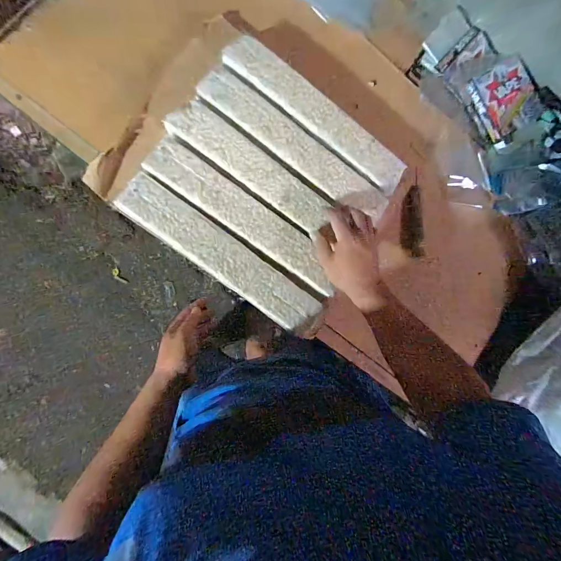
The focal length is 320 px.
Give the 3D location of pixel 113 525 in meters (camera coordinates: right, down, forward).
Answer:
(-0.180, 0.265, 0.349)

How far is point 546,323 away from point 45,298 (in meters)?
1.633

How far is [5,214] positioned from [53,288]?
1.109 feet

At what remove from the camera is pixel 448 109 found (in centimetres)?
66.7

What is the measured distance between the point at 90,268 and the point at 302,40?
1.109 meters

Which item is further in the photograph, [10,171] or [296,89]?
[10,171]

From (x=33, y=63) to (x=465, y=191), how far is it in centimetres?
81.7

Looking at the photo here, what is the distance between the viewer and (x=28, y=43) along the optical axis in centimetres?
51.9

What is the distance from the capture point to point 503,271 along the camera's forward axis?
0.664 meters

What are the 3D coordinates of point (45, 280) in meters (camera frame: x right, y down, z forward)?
(-0.957, -0.001, 1.314)

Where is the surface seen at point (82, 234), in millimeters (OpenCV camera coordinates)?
(-760, -177, 1238)

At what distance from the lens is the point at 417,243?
25.46 inches

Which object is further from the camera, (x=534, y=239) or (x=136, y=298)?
(x=136, y=298)

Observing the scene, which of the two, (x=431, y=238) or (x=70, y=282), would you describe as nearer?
(x=431, y=238)

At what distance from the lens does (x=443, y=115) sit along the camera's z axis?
0.667 meters

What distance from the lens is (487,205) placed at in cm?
67.1

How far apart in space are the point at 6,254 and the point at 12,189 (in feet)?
0.870

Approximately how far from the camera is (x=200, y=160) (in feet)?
1.681

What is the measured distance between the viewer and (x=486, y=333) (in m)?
0.659

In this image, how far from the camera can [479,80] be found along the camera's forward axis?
65.2 cm

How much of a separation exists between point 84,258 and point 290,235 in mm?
1073

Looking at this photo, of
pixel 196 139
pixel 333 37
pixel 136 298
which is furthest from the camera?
pixel 136 298

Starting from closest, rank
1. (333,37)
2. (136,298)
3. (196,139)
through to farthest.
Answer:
(196,139), (333,37), (136,298)
